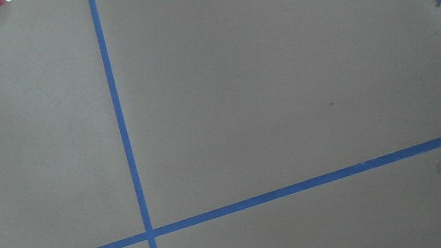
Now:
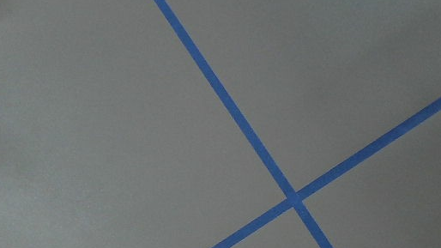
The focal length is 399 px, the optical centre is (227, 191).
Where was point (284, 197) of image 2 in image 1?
[143, 231]
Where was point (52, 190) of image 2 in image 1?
out of view
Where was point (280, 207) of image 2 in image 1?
[138, 237]
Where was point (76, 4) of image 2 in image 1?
[48, 34]
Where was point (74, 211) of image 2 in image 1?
[4, 193]
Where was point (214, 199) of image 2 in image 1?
[97, 216]
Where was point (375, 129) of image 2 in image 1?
[221, 201]
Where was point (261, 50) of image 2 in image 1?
[163, 113]
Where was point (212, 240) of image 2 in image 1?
[87, 246]
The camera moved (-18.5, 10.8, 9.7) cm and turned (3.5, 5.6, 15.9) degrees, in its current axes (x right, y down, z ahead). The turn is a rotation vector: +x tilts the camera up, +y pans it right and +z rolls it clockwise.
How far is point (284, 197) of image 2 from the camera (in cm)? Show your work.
Match in image 1: (143, 231)
Lens distortion: small
With the camera's turn undone = (143, 231) rotated by (-3.5, -5.6, -15.9) degrees = (119, 285)
Disparity in x = 119 − 284 = -165 px
Pixels from centre = 119 − 227 = -108 px
Depth = (focal length × move right − pixels from centre × move ahead) / disparity = (399 × (-18.5) − (-108) × 9.7) / (-165) = (-7381.5 − (-1047.6)) / (-165) = -6333.9 / (-165) = 38.4 cm
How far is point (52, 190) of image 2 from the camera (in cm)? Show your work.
Match in image 1: out of view, so can't triangulate
Depth ≈ 43.6 cm
